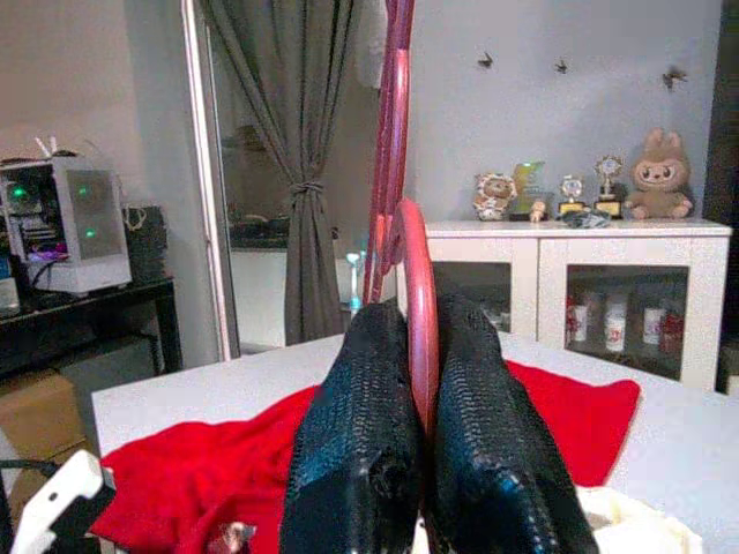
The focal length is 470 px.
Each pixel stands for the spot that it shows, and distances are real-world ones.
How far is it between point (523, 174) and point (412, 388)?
1.397 m

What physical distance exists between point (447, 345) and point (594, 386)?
0.662m

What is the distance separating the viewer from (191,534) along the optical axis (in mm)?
376

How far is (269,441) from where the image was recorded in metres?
0.519

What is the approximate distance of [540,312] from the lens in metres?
1.123

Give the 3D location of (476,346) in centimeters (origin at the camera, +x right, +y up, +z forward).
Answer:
(1.7, -1.2, 7.4)

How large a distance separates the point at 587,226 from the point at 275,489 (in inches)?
36.53

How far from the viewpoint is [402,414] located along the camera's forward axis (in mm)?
63

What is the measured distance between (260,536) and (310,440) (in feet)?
1.237

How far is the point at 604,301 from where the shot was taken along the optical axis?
110.9cm

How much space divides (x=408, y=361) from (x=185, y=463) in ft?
1.618

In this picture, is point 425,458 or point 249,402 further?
point 249,402

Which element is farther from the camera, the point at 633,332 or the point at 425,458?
the point at 633,332

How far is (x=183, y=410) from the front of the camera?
64.8 cm

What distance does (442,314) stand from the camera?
87 mm

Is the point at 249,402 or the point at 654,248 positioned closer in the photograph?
the point at 249,402

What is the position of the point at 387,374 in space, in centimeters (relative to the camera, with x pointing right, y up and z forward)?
(0.3, -1.5, 6.8)

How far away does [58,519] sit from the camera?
11.57 inches

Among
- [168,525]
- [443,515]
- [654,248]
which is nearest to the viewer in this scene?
[443,515]

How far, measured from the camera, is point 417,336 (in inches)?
2.91

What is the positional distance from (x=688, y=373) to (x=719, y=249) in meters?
0.276

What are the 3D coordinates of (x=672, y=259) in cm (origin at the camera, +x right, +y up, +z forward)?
(65.3, 3.0, 99.2)

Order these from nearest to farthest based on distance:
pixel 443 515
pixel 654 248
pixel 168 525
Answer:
pixel 443 515 < pixel 168 525 < pixel 654 248
